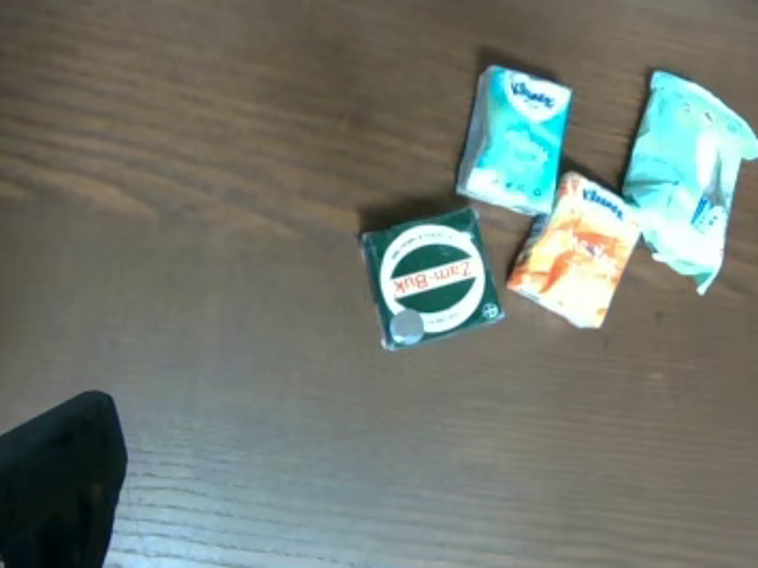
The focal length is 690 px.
Determine how far the end effector tips are from the tissue packet near [693, 143].
1: 22 inches
2: 8 inches
3: 5 inches
4: 13 inches
4: 13 inches
How much farther forward along the gripper's pointing direction is the orange packet near [580, 243] than the fingertips?
1: 21 inches
2: 10 inches
2: 10 inches
Find the left/right offset of the orange packet near [580, 243] relative to the tips of the gripper.
1: 3 inches right
2: 3 inches left
1: 3 inches right
